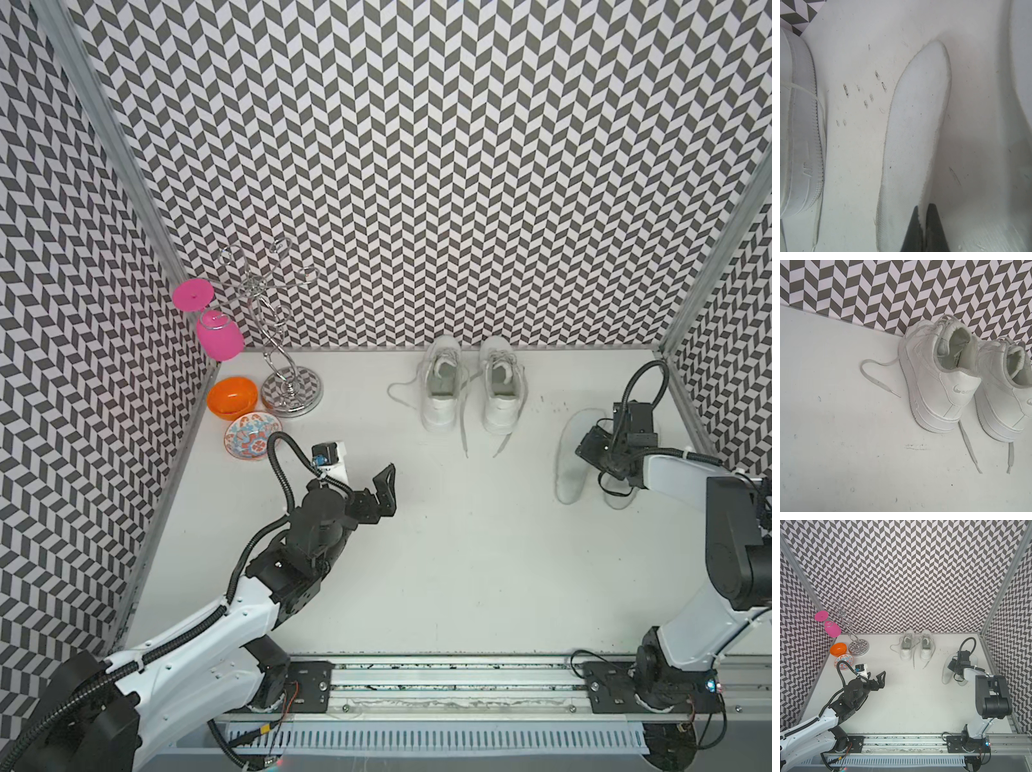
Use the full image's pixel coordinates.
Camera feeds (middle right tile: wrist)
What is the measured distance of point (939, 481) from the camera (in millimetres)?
318

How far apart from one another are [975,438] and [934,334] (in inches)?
7.24

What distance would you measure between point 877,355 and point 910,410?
13.9cm

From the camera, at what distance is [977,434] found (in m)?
0.42

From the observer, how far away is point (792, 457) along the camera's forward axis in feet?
0.87

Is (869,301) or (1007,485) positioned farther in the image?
(869,301)

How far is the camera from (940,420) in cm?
35.7

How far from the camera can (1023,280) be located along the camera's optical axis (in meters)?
0.55

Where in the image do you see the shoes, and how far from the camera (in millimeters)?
[935,395], 344 millimeters

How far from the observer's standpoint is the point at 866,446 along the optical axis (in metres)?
0.31

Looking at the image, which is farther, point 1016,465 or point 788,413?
point 1016,465

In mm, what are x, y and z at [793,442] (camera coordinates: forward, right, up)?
(279, -138, -65)

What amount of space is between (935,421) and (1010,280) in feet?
1.27

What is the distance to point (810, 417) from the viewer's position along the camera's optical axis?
312mm

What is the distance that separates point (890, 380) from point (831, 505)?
23.3cm

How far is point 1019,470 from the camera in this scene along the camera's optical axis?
39.4cm

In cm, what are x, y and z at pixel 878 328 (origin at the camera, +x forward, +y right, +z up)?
(55.3, -6.3, 12.6)

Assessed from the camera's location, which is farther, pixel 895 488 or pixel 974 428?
pixel 974 428
